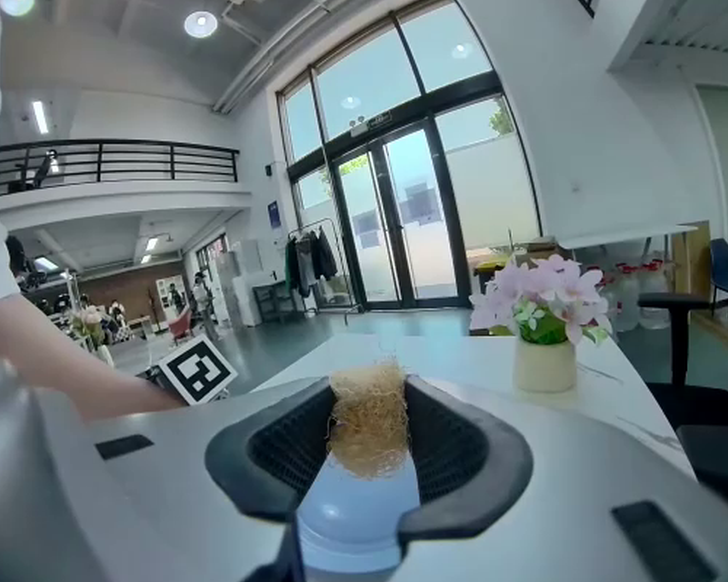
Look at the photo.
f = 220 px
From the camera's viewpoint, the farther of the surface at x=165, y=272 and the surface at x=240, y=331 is the surface at x=165, y=272.
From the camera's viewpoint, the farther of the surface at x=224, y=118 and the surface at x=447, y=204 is the surface at x=224, y=118.
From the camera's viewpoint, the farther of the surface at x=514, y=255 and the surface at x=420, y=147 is the surface at x=420, y=147.
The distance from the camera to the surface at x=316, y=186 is 3.27 m.
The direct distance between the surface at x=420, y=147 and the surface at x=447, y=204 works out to 0.81 m.
